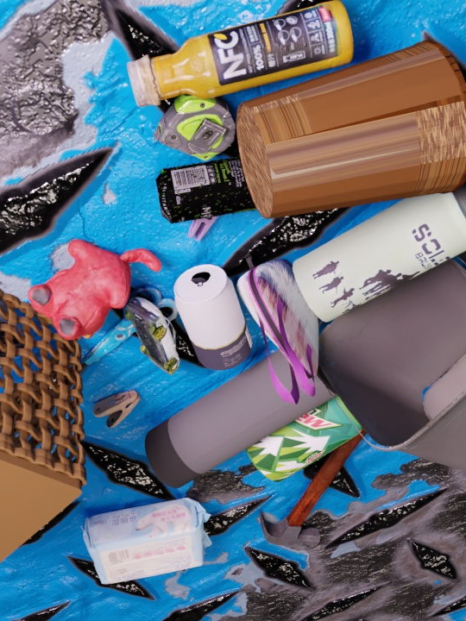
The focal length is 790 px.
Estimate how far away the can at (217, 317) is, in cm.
86.1
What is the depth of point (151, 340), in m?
0.85
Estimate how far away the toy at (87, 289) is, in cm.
82.3
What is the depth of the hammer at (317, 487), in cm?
114.6
